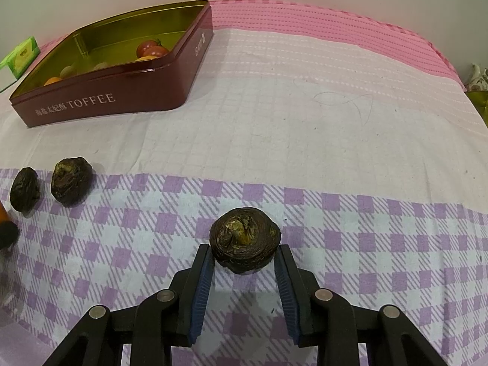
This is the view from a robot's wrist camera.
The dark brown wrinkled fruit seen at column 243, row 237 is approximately 3.4 cm in width.
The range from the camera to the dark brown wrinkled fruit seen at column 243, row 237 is 11.2 cm.
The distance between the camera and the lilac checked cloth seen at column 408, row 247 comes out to 12.8 cm.
